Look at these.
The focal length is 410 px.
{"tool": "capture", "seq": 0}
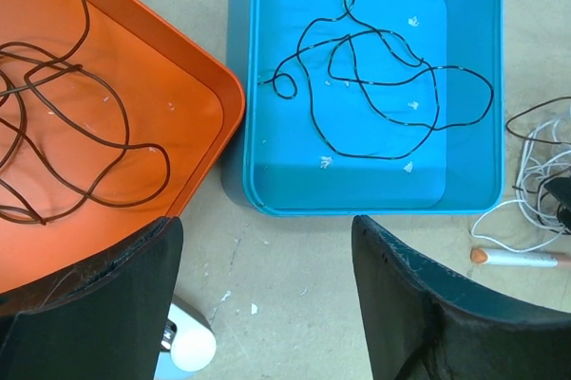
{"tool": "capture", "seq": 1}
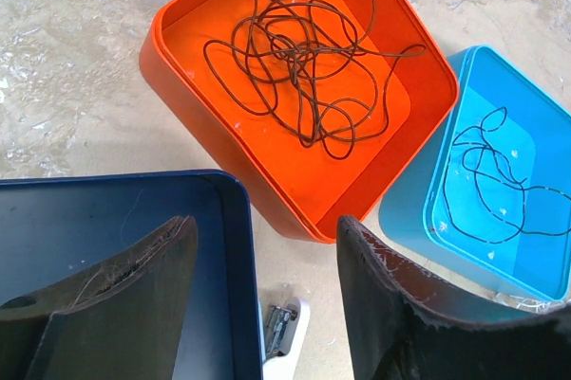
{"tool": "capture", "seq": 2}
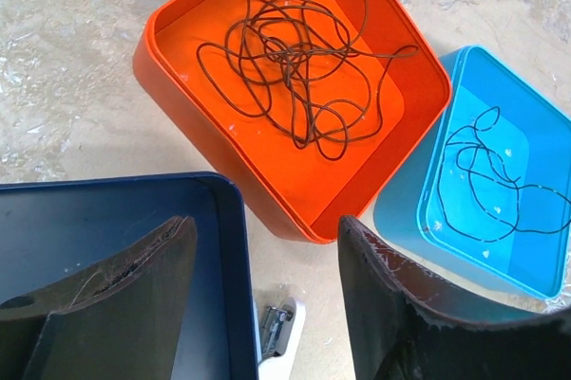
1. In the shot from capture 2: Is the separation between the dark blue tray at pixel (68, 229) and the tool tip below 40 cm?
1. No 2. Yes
2. Yes
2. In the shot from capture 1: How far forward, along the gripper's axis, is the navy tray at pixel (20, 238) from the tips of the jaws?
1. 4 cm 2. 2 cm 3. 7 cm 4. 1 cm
1. 4 cm
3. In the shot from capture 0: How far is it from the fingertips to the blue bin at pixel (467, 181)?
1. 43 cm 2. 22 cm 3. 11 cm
2. 22 cm
